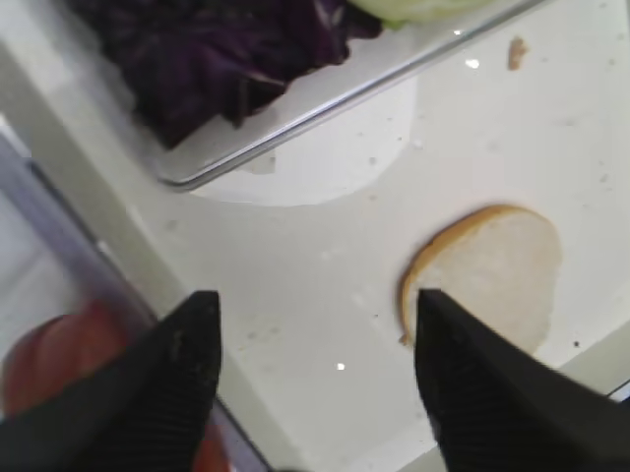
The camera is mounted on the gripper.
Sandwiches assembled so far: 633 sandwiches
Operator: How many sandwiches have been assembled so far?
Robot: So far, 633 sandwiches have been assembled.
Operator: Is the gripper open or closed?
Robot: It is open
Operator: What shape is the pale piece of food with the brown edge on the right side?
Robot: It is roughly round and flat.
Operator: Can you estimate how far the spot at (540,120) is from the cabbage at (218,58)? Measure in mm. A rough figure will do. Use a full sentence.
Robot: The distance separating the cabbage at (218,58) and the spot at (540,120) is roughly 151 millimeters.
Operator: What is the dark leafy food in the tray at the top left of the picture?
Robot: Purple cabbage
